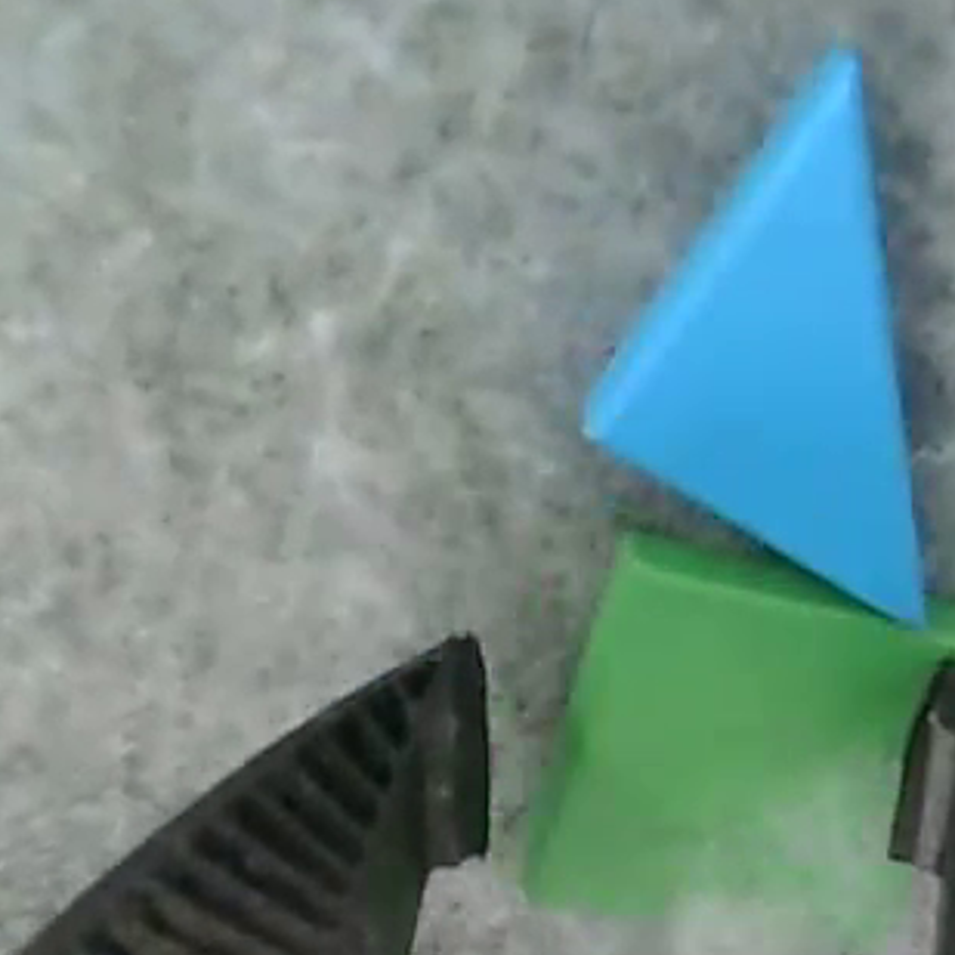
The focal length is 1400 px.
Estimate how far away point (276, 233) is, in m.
0.11
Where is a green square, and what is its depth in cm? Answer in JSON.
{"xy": [740, 737], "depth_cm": 12.6}
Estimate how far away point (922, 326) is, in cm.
11.4
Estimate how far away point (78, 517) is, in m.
0.12
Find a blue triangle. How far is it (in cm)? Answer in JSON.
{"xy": [783, 344], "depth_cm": 10.7}
